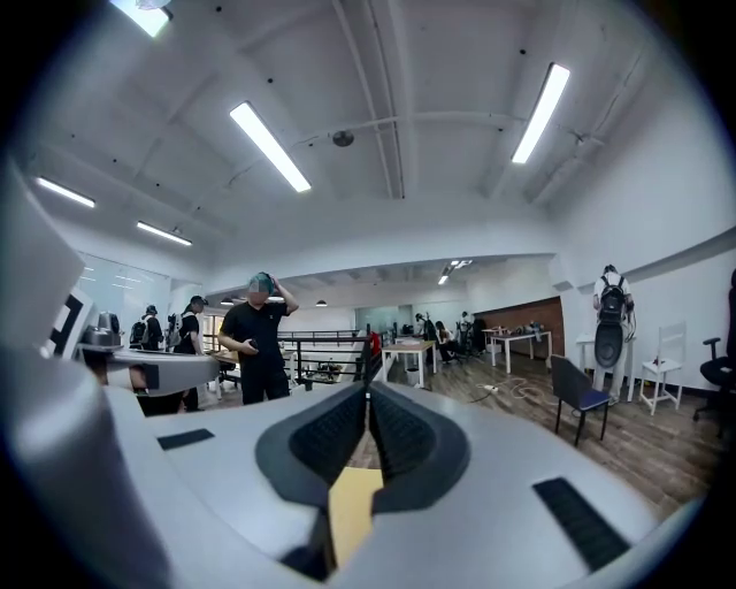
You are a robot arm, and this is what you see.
Which of the two, the point at (367,174) or the point at (270,211), is further from the camera?
The point at (270,211).
Give the depth of the point at (257,217) relative to the camera. Give it in meters.
3.64 meters.
Can you tell how far the point at (328,192) is from the camera (meters)?
3.06 meters.
Give the depth of the point at (506,252) relative to the camera. Give it in meters.
2.46 meters.
I want to know how far the point at (358,165) is from the camera. Give it in meters.
2.44 meters.
What depth would a depth sensor at the camera report for the point at (375,239) (meters)?
3.02 meters.
